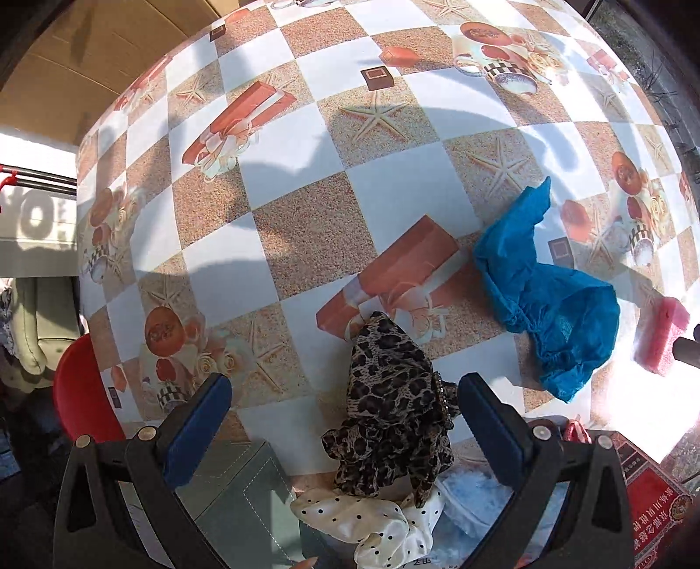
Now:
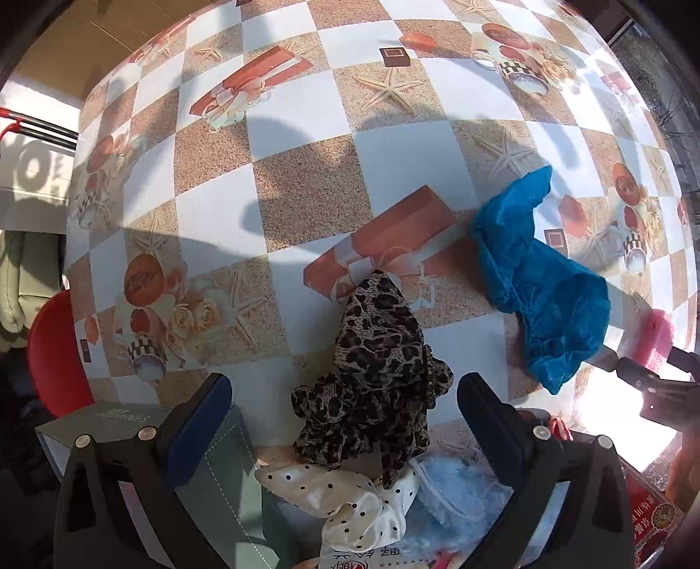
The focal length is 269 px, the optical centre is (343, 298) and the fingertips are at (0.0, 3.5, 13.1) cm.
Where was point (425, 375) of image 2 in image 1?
[437, 403]
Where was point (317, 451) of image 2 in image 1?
[355, 485]
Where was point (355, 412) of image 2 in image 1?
[383, 444]
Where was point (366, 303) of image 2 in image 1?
[370, 347]
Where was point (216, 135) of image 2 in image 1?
[212, 185]
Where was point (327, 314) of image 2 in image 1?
[344, 353]
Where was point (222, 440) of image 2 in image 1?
[258, 476]
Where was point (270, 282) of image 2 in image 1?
[286, 329]
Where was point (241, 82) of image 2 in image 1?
[228, 125]
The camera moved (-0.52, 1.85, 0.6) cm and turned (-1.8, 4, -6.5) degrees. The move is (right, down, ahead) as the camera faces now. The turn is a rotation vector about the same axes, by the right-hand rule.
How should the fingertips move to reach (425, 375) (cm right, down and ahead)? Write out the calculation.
In image 1: (437, 403)
Lens distortion: too large to triangulate
Estimated depth ≈ 12.9 cm
Right of the camera ≈ 4.2 cm
Down from the camera ≈ 3.9 cm
From the fingertips = (right, down, depth) - fingertips = (4.2, 3.9, 12.9) - (0.0, 3.5, 13.1) = (4.2, 0.4, -0.2) cm
Between the fingers? maybe
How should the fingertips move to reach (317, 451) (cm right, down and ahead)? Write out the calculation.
In image 1: (355, 485)
Lens distortion: too large to triangulate
Estimated depth ≈ 13.9 cm
Right of the camera ≈ -1.5 cm
Down from the camera ≈ 8.9 cm
From the fingertips = (right, down, depth) - fingertips = (-1.5, 8.9, 13.9) - (0.0, 3.5, 13.1) = (-1.5, 5.4, 0.8) cm
Between the fingers? no
